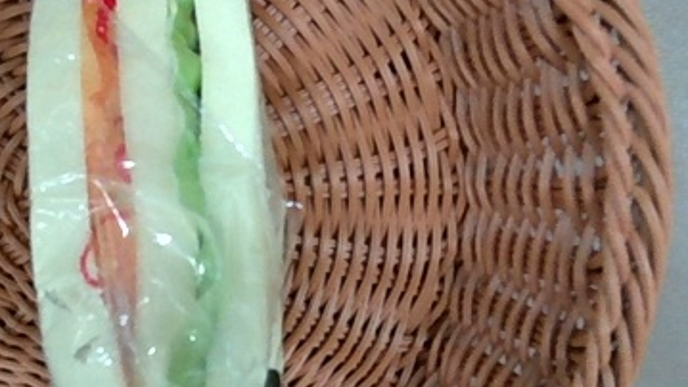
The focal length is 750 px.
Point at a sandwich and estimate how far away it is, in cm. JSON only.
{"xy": [156, 255], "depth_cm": 13.9}
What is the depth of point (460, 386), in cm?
21.4
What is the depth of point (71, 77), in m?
0.152
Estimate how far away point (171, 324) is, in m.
0.138
